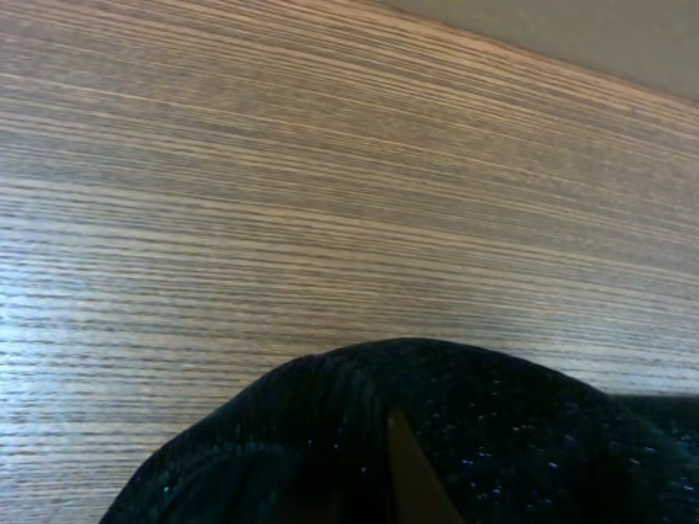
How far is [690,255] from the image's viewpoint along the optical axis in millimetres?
214

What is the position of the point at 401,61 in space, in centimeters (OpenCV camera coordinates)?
(2.2, -8.5, 19.8)

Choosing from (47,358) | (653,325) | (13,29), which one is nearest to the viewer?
(47,358)

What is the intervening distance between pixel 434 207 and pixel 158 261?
10.2 cm

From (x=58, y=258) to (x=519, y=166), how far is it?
176 millimetres

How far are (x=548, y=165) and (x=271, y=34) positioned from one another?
0.13m

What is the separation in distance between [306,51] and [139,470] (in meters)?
0.16

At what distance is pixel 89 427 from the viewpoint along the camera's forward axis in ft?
0.46

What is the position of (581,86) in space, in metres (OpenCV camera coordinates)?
(0.112, -0.085, 0.222)

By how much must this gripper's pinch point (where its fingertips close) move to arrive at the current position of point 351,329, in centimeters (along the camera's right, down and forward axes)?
(-0.2, -1.0, 7.0)

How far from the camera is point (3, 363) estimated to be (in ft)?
0.45

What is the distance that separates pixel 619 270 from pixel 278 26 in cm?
17.6

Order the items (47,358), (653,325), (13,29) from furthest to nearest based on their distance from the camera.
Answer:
(653,325) → (13,29) → (47,358)

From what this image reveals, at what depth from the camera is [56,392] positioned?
0.14 metres

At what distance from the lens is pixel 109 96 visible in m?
0.17

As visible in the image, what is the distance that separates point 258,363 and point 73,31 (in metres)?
0.13

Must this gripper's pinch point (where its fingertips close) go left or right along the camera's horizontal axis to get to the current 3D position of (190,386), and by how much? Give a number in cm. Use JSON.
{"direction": "left", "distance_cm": 5.3}

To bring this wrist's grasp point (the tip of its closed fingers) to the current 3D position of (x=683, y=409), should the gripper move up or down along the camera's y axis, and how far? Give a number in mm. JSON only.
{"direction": "down", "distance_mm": 28}

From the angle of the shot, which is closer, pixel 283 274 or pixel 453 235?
pixel 283 274

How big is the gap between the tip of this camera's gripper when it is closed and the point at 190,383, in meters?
0.07

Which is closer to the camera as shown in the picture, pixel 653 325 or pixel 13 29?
pixel 13 29

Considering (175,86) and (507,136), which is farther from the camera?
(507,136)

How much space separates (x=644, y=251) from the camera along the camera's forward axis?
0.681 feet

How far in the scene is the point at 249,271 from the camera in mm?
162

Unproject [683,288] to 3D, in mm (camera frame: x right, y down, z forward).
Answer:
(153, 12, 208)

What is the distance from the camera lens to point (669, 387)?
0.19 meters

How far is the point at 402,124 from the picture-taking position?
19.1 centimetres
